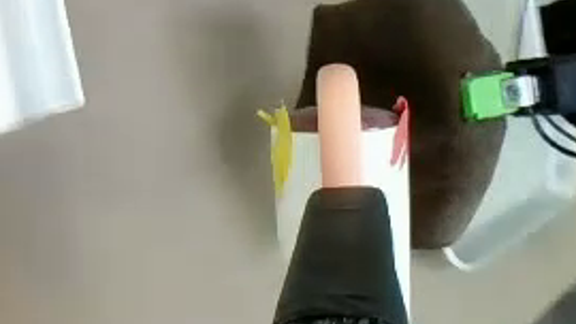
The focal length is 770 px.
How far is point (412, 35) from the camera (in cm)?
40.8
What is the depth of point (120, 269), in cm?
43.8
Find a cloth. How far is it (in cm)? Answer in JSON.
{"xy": [408, 37], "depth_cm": 40.9}
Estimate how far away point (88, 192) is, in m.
0.424
